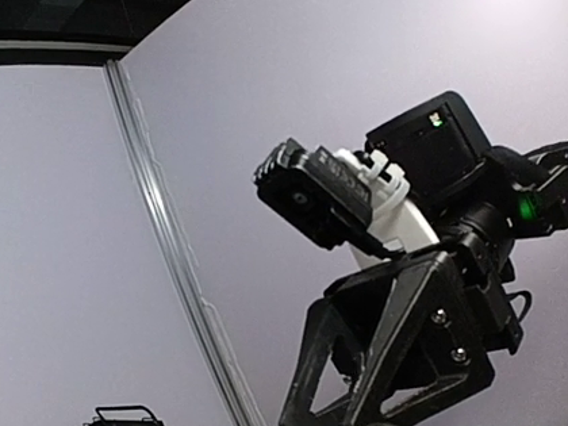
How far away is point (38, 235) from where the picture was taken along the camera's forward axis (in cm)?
72.5

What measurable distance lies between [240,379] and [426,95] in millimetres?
685

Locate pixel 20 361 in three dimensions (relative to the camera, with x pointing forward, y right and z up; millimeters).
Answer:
(624, -429, -229)

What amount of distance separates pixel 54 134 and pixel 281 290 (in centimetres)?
54.0

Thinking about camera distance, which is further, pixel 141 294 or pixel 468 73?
pixel 141 294

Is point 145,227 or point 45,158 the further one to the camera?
point 145,227

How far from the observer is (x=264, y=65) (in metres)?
0.767

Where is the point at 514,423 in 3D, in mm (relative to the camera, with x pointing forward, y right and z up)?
(597, 365, -324)

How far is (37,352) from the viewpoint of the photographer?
0.651m

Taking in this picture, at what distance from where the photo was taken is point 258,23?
0.757m

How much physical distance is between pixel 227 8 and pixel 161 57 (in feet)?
0.624

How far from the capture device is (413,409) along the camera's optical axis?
167 millimetres

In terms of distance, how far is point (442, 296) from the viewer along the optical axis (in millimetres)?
179

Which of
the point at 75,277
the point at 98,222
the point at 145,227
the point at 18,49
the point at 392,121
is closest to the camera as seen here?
the point at 392,121

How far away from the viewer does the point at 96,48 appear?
2848 millimetres

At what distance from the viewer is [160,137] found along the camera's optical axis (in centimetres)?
93.2

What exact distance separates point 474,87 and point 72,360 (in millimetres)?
773

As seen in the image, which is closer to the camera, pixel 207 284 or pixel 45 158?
pixel 45 158

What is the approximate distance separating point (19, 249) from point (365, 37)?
0.662 meters

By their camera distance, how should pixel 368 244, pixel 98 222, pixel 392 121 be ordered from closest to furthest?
pixel 368 244 → pixel 392 121 → pixel 98 222

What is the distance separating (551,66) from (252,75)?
48.9 cm

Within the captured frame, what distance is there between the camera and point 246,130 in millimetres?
811

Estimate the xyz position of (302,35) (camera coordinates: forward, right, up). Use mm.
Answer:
(718, 29, 294)
